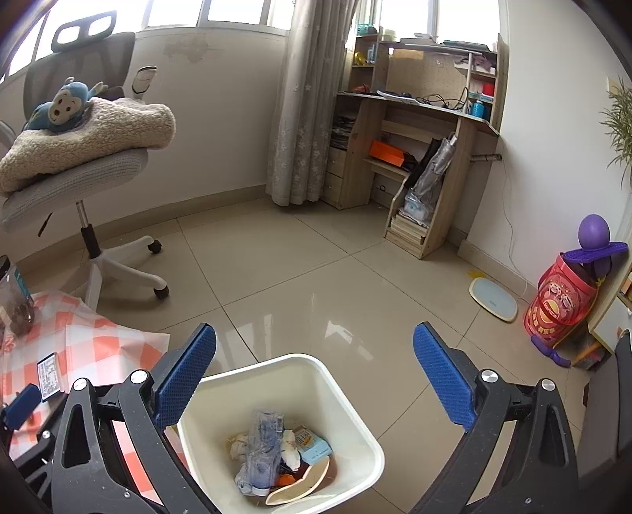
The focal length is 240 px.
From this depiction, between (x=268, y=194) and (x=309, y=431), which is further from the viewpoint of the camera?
(x=268, y=194)

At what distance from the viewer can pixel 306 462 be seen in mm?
318

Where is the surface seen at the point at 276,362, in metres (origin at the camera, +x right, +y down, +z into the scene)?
(-0.057, 0.149, 0.326)

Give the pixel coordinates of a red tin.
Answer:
(563, 301)

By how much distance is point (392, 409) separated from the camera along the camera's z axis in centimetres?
51.5

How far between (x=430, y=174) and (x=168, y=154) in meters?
1.256

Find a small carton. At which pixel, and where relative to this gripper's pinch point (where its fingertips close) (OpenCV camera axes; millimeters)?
(314, 445), offset (-4, 295, 211)

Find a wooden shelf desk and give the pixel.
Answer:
(419, 150)

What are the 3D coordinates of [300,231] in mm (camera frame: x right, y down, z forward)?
(-80, -136, 1203)

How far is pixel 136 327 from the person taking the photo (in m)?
0.595

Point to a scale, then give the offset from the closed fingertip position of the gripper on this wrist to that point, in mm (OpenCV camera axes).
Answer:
(494, 299), offset (810, 148, 752)

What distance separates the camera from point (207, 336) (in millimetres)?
98

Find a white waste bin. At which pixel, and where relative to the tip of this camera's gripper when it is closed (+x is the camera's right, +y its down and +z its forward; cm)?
(300, 362), offset (-2.4, 11.7, 20.8)

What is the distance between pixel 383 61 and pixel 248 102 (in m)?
0.939

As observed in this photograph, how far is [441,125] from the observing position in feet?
3.533

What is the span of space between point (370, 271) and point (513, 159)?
90.1cm

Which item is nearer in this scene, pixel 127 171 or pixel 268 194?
pixel 127 171

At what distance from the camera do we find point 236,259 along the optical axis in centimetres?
95.2

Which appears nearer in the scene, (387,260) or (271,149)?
(387,260)

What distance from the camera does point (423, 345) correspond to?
9.8 centimetres

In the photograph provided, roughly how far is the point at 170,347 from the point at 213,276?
0.336 m

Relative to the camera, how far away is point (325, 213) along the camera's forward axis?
140.6 centimetres

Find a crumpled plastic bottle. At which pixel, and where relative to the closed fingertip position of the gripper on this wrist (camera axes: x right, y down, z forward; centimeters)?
[261, 447], offset (-10.1, 30.8, 20.9)
